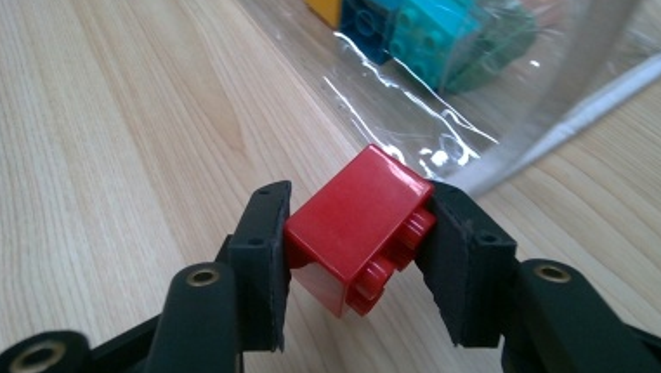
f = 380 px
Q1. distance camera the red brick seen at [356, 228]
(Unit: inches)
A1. Around 3.3in.

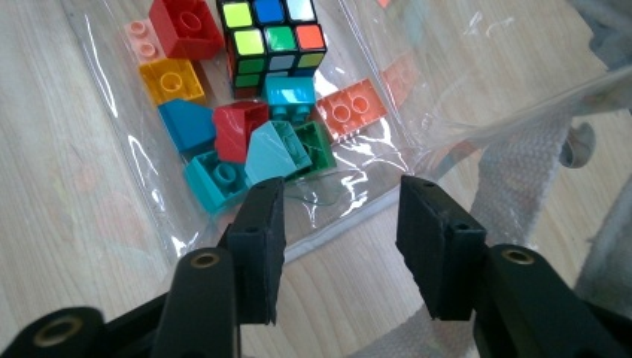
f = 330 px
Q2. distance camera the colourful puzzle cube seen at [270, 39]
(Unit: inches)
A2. Around 7.3in.

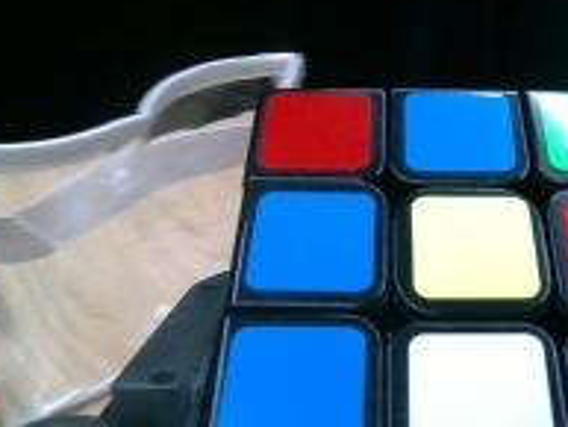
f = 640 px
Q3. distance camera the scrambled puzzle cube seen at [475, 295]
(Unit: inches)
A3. Around 2.6in.

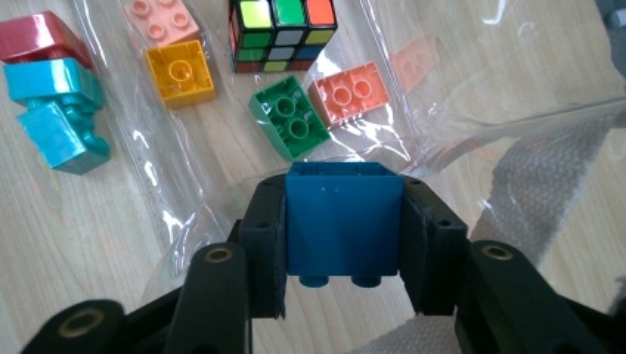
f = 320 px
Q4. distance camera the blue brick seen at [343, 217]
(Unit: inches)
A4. Around 3.4in.

